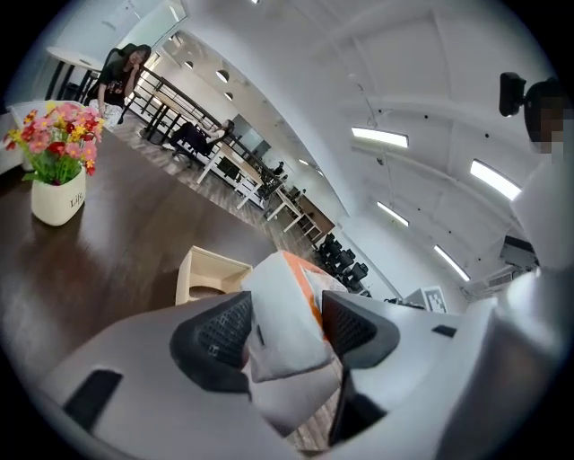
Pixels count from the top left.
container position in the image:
(209, 275)
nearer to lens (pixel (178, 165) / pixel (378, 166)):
Pixel (178, 165)
